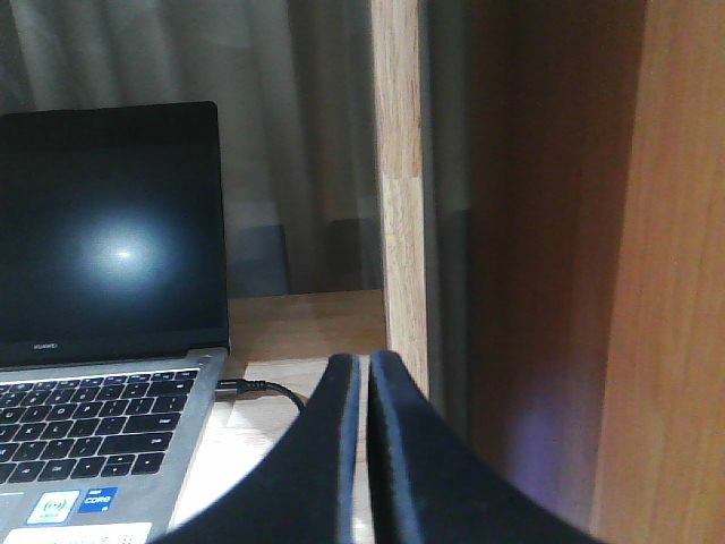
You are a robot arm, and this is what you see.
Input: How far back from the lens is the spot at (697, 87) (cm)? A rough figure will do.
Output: 29 cm
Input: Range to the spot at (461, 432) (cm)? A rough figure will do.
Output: 60 cm
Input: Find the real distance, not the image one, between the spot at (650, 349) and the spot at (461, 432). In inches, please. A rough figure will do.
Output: 13 in
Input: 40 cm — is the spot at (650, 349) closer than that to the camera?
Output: Yep
